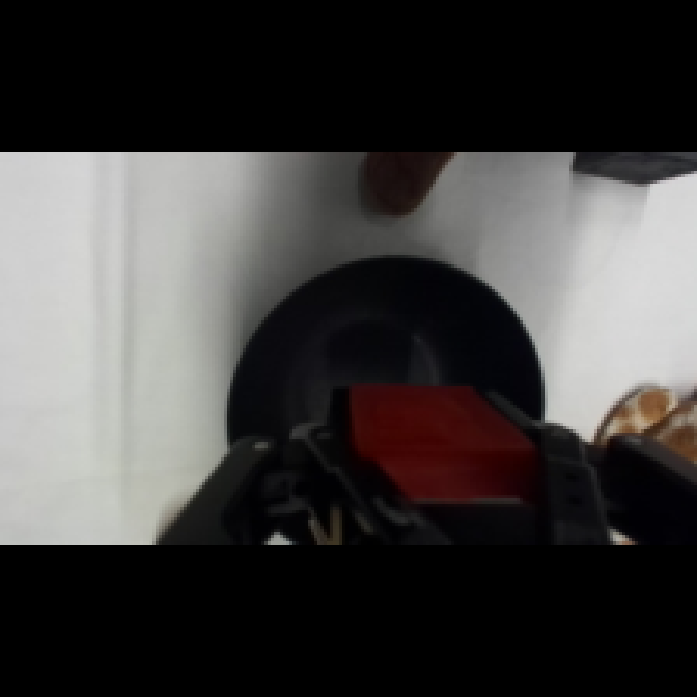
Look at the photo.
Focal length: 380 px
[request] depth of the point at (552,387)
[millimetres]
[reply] Around 276 mm.
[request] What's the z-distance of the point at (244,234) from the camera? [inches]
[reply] About 9.2 in from the camera.
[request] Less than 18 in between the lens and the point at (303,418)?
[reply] yep
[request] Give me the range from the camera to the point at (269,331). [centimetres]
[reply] Estimated at 19.2 cm.
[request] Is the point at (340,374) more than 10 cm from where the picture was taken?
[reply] yep
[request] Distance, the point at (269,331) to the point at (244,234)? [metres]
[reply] ~0.078 m
